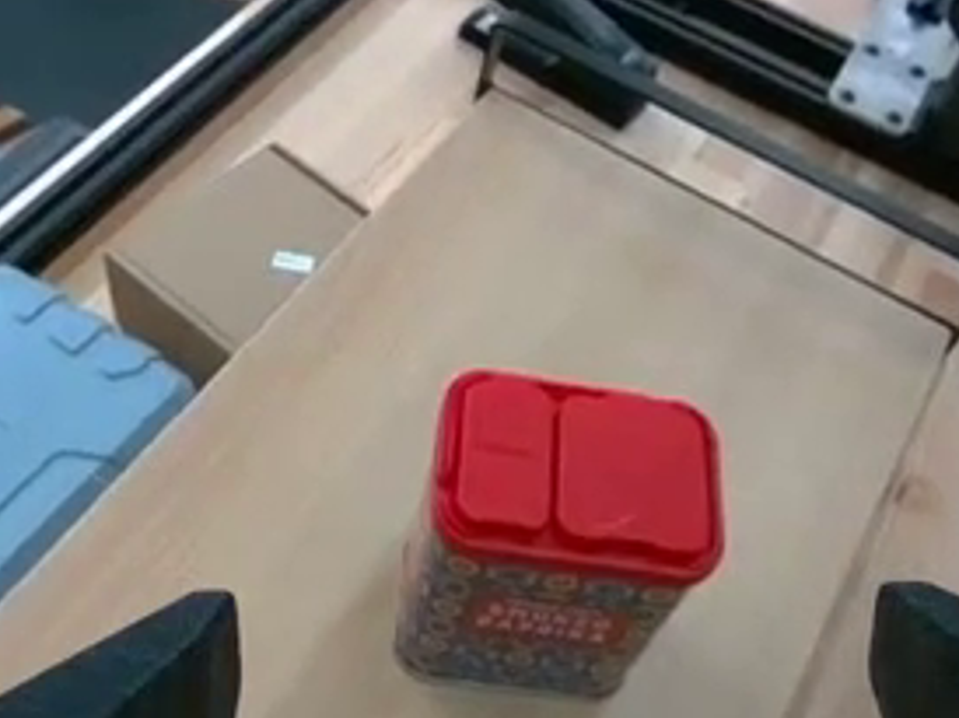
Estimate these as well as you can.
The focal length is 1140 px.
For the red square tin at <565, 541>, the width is 2.6 in.
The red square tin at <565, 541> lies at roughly 9.7 in from the camera.
